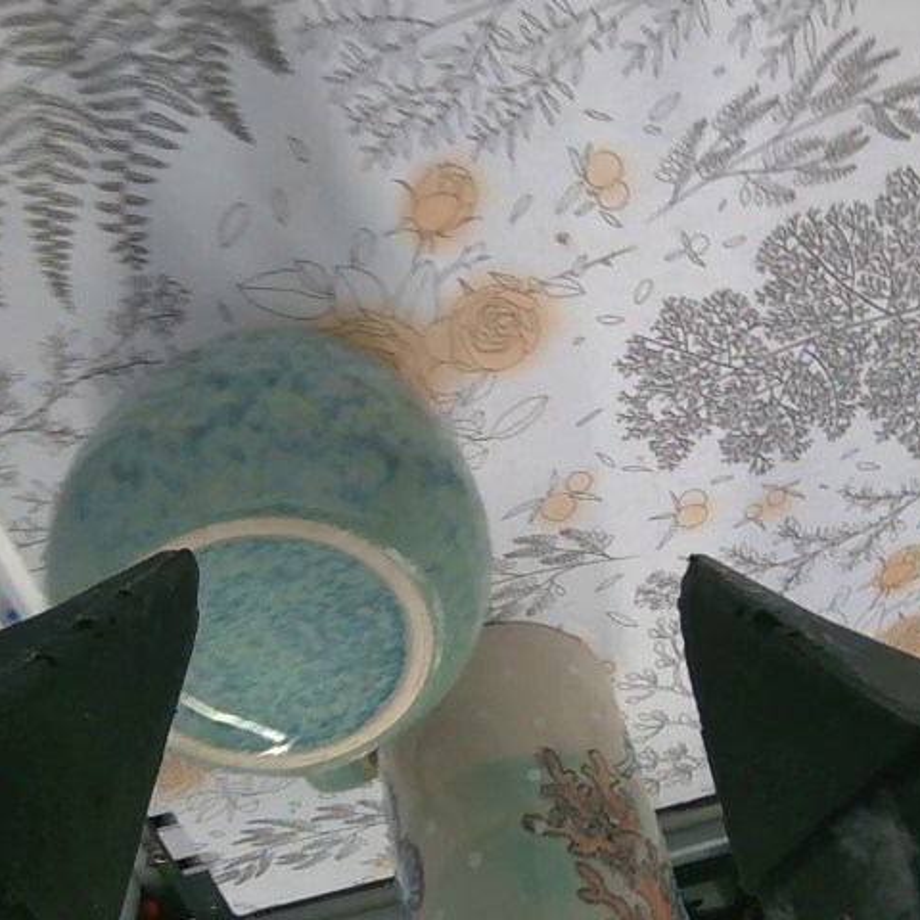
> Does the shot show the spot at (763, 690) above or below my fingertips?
below
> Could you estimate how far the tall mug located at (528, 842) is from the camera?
22.3 centimetres
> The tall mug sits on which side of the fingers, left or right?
right
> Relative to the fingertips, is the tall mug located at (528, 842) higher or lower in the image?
lower
